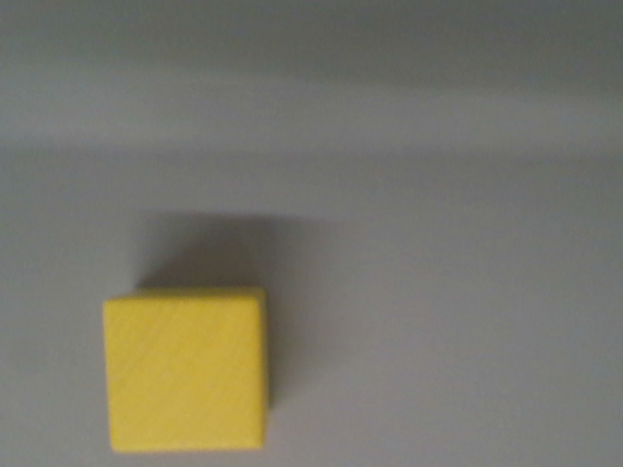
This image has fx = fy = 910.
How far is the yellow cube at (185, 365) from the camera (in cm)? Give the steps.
True span ~ 4.7 cm
Edge pixels: (183, 288), (188, 449)
Span in the image = sqrt((188 - 183)**2 + (449 - 288)**2) = 161 px
Depth = focal length * true span / span in the image = 910 * 4.7 / 161 = 26.6 cm
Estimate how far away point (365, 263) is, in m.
0.303
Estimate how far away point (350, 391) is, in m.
0.307
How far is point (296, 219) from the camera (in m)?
0.301
